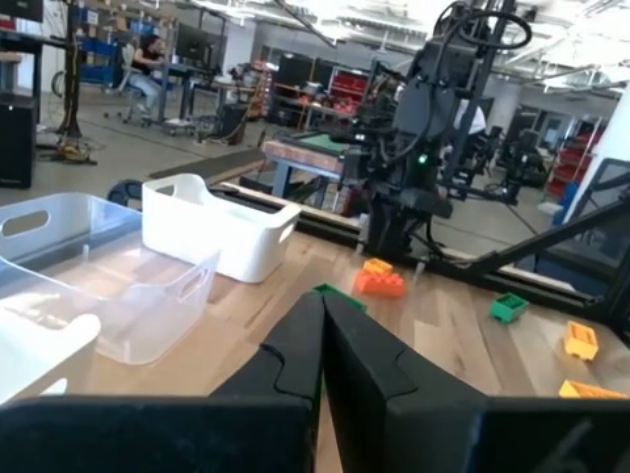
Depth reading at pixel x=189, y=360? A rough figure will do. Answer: 0.4 meters
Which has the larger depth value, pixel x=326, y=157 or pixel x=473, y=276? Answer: pixel x=326, y=157
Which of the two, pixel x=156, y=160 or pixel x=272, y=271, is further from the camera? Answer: pixel x=156, y=160
